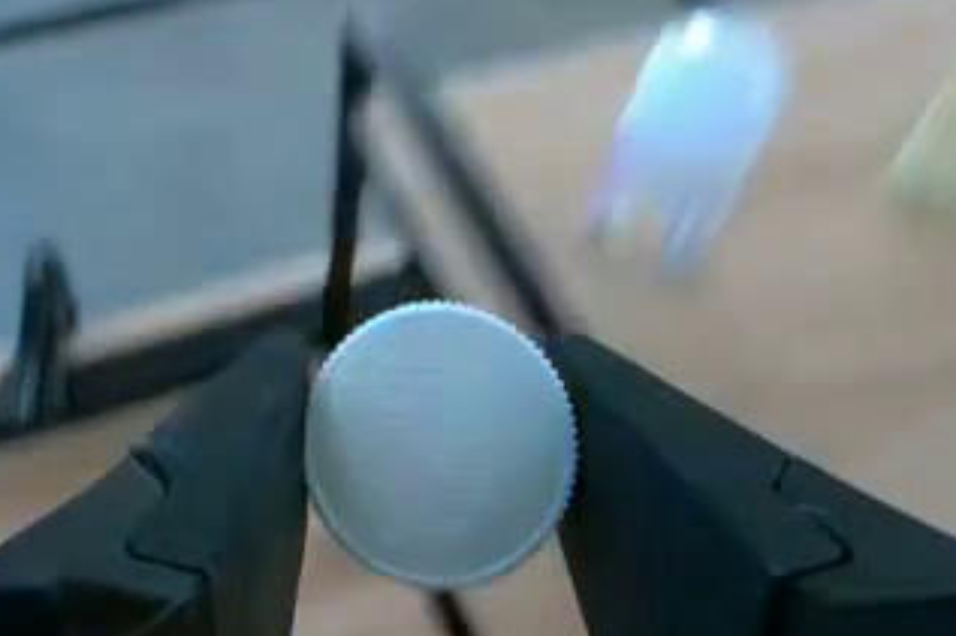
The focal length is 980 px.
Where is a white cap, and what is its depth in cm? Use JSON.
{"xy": [441, 441], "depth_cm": 8.9}
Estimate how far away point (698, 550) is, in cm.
6.9
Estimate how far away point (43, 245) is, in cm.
142.1
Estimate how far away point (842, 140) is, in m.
0.30
